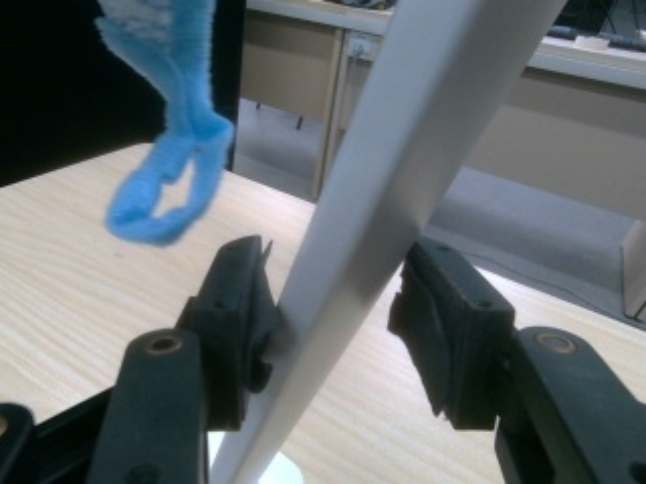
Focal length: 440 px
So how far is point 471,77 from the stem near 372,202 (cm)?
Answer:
Roughly 2.1cm in a straight line.
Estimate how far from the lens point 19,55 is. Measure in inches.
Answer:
Estimated at 28.2in.
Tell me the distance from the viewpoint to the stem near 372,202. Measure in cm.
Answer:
Close to 6.5cm.
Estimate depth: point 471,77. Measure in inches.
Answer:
2.3in from the camera.
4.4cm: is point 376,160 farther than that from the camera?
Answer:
Yes.
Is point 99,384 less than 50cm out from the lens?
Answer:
Yes.
